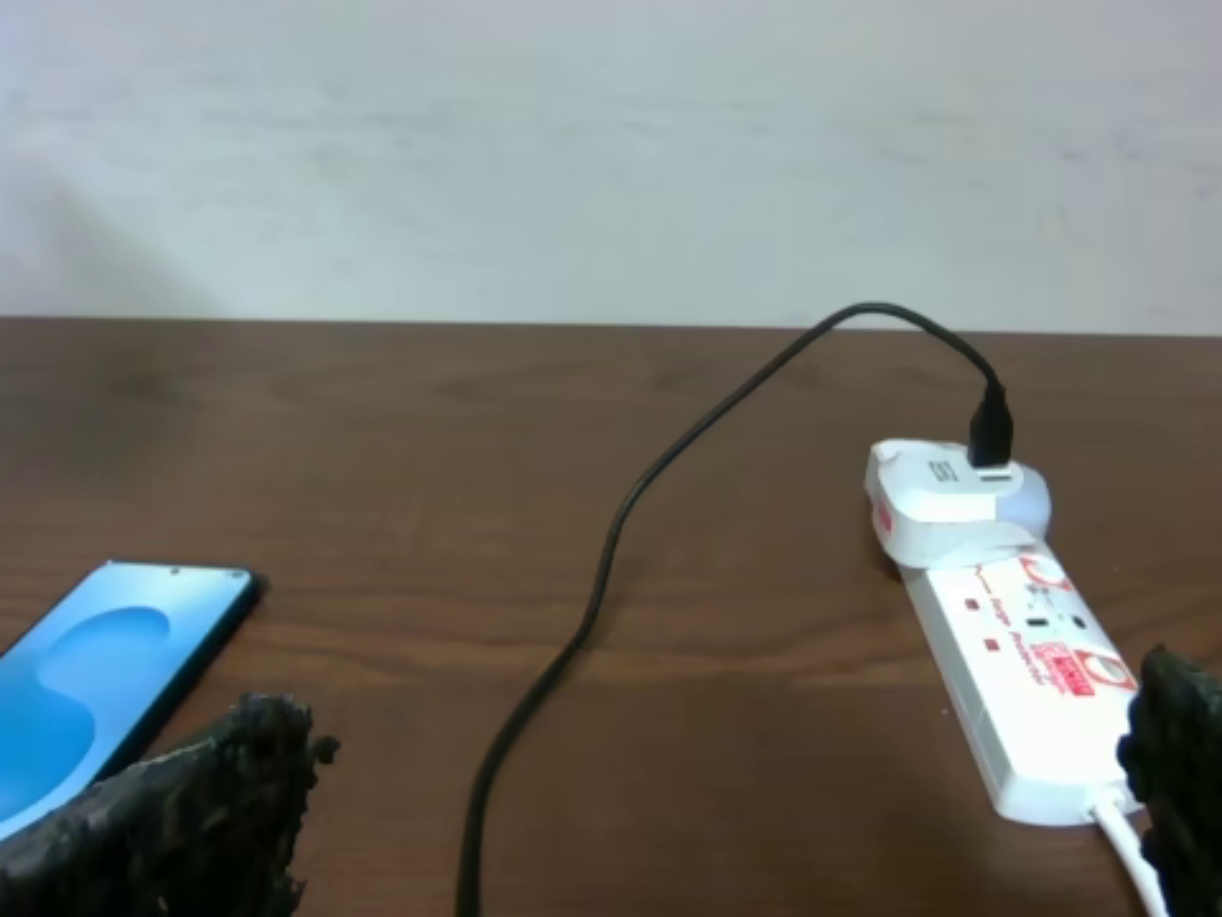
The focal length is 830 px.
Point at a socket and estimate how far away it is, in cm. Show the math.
Pixel: (1032, 668)
Endpoints: (958, 712), (1114, 650)
Size in the image = √((1114 − 958)² + (712 − 650)²) = 168 px
Real size ≈ 6.4 cm
Distance from the camera = focal length × real size ÷ size in the image = 830 × 6.4 ÷ 168 = 31.6 cm
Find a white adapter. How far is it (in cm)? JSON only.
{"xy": [948, 497], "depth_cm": 33.9}
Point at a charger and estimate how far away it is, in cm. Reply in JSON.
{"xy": [614, 541], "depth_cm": 38.5}
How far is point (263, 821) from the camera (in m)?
0.084
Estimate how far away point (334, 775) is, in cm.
27.9
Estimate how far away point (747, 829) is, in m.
0.269
